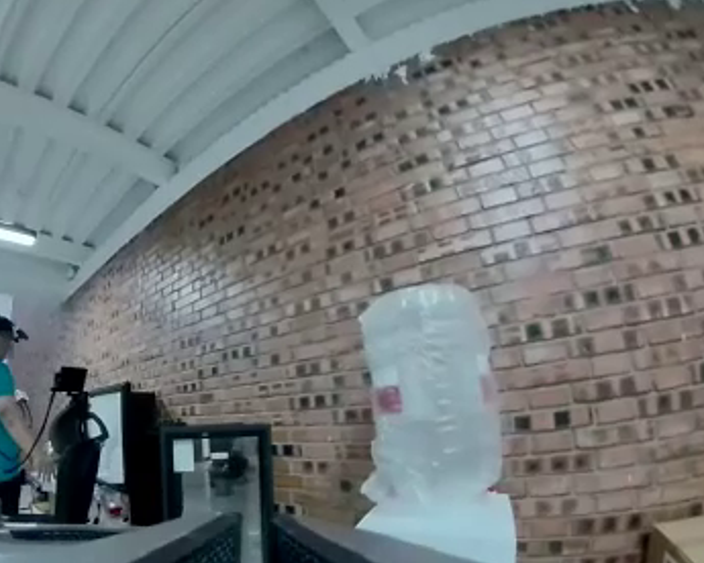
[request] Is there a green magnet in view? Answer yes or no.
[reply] no
